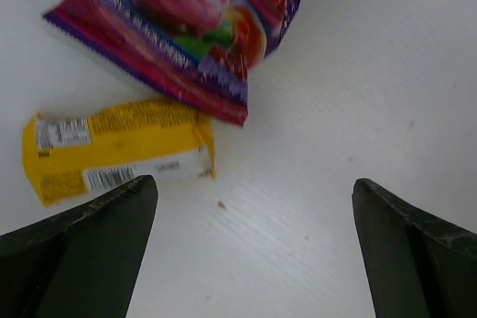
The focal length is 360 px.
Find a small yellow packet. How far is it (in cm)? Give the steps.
Location: (117, 156)
Edges: (22, 163), (213, 137)
Span in pixels = sqrt((213 - 22)^2 + (163 - 137)^2) = 193 px
Real span: about 12.4 cm
Distance = focal length * real span / span in pixels = 360 * 12.4 / 193 = 23.1 cm
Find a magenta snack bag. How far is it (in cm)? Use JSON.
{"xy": [200, 15], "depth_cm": 19.5}
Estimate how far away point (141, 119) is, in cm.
23.2
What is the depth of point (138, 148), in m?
0.23
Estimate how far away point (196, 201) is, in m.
0.27
